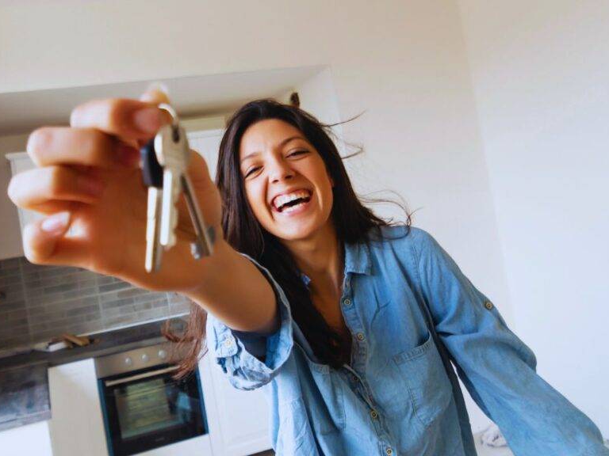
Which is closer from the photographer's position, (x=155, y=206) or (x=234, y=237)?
(x=155, y=206)

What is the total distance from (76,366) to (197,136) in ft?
4.81

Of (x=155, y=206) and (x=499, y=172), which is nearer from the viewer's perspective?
(x=155, y=206)

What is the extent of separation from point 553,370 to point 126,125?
9.40 feet

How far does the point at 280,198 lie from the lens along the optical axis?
0.99 m

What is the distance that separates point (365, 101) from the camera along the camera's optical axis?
9.32ft

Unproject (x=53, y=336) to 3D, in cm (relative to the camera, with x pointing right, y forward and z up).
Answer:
(-160, 341, -70)

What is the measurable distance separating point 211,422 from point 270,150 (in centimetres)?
242

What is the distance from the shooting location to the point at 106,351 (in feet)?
9.39

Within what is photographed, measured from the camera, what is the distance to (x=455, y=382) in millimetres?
1120

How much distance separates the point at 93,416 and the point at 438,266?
2427mm

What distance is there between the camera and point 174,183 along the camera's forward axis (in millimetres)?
382

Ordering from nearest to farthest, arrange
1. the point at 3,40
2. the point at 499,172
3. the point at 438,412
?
1. the point at 438,412
2. the point at 3,40
3. the point at 499,172

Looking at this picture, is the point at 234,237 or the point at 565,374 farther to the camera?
the point at 565,374

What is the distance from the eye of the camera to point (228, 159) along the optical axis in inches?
41.8

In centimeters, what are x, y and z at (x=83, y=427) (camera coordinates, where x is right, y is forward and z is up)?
(-114, 276, -103)

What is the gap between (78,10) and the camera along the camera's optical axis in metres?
2.52

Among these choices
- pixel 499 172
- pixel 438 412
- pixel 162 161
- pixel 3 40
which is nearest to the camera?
pixel 162 161

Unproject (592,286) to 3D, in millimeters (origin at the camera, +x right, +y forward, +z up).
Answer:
(1309, 2402, -265)

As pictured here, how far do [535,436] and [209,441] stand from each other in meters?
2.43

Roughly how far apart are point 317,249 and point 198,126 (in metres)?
2.59

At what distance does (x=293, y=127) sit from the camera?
1.08m

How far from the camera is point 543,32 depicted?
2.40m
